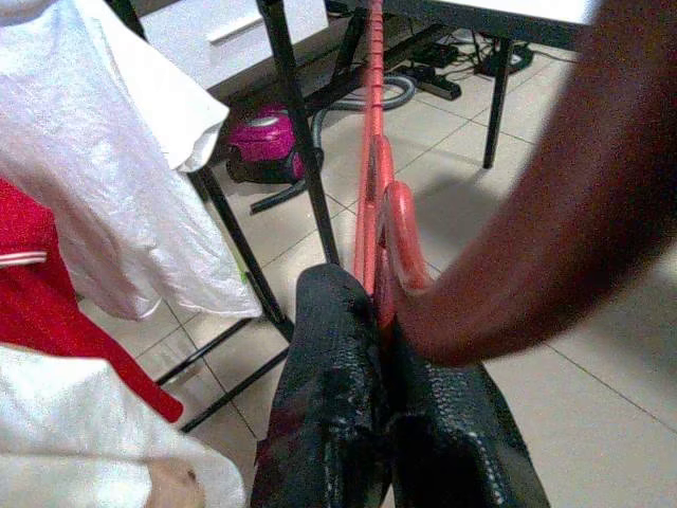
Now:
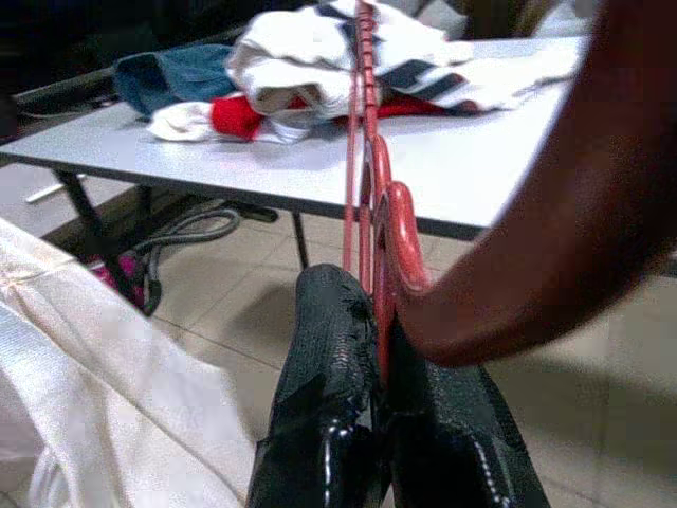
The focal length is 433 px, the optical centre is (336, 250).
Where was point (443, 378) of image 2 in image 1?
on the gripper
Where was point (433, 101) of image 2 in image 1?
out of view
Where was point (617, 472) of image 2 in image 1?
out of view
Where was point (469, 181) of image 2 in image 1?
out of view
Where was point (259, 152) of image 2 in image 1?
out of view
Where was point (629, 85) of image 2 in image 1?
on the gripper
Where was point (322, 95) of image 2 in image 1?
out of view
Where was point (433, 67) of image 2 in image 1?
out of view
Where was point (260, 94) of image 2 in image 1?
out of view
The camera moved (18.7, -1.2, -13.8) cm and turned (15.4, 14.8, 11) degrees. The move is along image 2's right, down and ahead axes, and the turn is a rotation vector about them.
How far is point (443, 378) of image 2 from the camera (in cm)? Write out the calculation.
Match in image 1: it moves with the camera, so can't triangulate
Depth ≈ 6.2 cm
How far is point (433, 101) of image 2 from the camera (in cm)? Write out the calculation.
Match in image 1: out of view, so can't triangulate
Depth ≈ 49.3 cm
